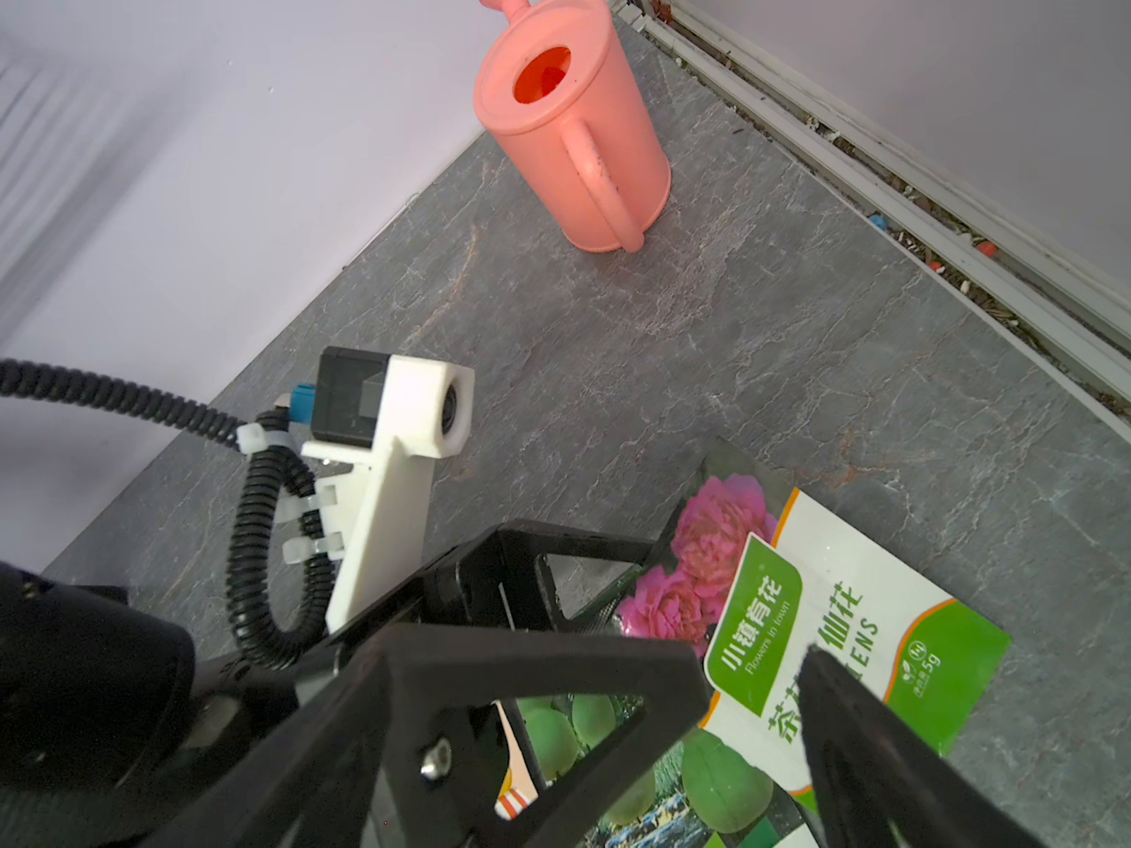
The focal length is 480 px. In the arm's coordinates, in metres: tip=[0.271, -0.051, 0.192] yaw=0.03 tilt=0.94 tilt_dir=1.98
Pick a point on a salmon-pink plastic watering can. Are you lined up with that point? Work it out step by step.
Salmon-pink plastic watering can: at (560, 107)
Going straight down, the gripper lands at: (595, 682)
Offset right in the image ≈ -0.051 m
Offset up in the image ≈ 0.253 m
Image right, in the arm's axes = (cos(yaw), sin(yaw)) = (cos(0.03), sin(0.03)) = (1.000, 0.030)
Image up, in the arm's axes = (-sin(yaw), cos(yaw)) = (-0.030, 1.000)
Move = offset right × image right + offset up × image up = -0.051 × (1.000, 0.030) + 0.253 × (-0.030, 1.000) = (-0.059, 0.251) m
Goal = tip + move = (0.271, -0.051) + (-0.059, 0.251) = (0.212, 0.200) m
Length of the move = √((-0.059)² + 0.251²) = 0.258 m
Lined up (within 0.02 m)? 0.258 ≥ 0.02, so no
